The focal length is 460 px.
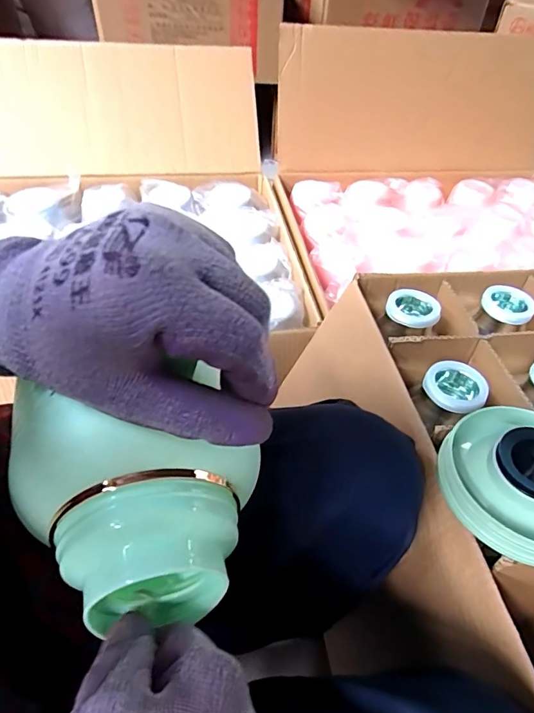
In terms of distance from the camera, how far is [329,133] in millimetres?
1228

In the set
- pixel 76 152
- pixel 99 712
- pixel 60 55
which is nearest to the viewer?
pixel 99 712

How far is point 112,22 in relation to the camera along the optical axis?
54.34 inches

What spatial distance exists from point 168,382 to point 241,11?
5.023 ft

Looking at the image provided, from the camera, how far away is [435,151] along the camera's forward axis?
1261mm

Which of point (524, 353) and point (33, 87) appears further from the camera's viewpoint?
point (33, 87)

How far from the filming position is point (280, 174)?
44.09 inches

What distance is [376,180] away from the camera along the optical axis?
111.3 centimetres

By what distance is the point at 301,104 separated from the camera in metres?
1.10

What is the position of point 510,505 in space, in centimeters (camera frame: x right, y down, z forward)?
(17.9, 11.0, 32.2)

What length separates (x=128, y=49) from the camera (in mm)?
990

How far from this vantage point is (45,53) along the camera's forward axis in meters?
0.98

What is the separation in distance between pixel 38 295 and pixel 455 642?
341mm

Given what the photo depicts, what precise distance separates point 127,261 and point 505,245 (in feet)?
3.14

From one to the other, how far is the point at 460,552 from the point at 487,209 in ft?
3.10

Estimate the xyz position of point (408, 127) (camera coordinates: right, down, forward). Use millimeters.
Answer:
(367, -584, 1221)

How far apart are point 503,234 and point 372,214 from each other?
276mm

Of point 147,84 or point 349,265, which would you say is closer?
point 349,265

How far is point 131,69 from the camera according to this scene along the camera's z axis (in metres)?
1.01

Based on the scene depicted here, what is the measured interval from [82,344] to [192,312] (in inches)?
1.65

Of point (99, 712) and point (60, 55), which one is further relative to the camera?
point (60, 55)

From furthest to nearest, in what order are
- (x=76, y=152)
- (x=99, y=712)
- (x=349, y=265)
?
(x=76, y=152), (x=349, y=265), (x=99, y=712)

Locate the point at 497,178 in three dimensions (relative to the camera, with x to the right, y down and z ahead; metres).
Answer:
(0.584, -0.445, 1.177)
